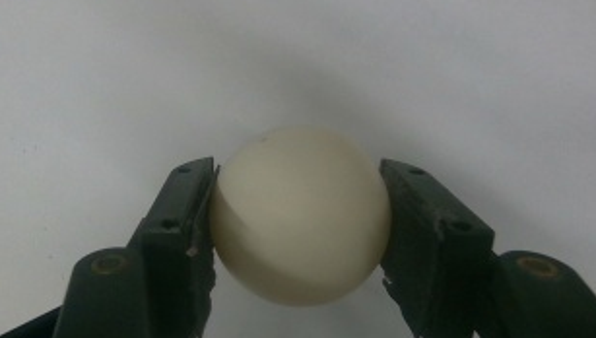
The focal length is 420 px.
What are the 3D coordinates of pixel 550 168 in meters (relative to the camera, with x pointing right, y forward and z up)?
(0.096, 0.172, 0.000)

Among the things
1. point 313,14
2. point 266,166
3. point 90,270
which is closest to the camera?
point 90,270

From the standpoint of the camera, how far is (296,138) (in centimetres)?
9.1

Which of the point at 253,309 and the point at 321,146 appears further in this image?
the point at 253,309

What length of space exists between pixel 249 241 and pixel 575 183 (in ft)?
0.476

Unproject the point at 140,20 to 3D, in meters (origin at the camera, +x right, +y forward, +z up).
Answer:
(-0.062, 0.161, 0.059)

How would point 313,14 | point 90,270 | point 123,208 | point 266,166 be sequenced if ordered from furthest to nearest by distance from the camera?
point 313,14 > point 123,208 > point 266,166 > point 90,270

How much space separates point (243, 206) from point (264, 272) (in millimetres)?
14

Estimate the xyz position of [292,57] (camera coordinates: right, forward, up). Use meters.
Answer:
(-0.003, 0.166, 0.044)

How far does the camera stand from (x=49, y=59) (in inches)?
6.07

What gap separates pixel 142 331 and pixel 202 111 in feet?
0.376

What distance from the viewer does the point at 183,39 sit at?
0.162m

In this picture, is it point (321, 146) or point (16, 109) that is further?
point (16, 109)

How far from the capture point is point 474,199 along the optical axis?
0.166 m

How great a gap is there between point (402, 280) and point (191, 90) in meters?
0.109

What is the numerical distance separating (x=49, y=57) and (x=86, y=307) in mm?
134

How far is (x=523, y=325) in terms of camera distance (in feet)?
0.199

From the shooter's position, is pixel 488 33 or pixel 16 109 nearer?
pixel 16 109

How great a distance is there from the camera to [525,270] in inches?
2.75

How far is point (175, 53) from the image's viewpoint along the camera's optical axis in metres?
0.161

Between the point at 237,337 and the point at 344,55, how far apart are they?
0.372ft

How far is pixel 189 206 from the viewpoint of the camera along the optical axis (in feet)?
0.260

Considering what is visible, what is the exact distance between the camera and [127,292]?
0.199 feet
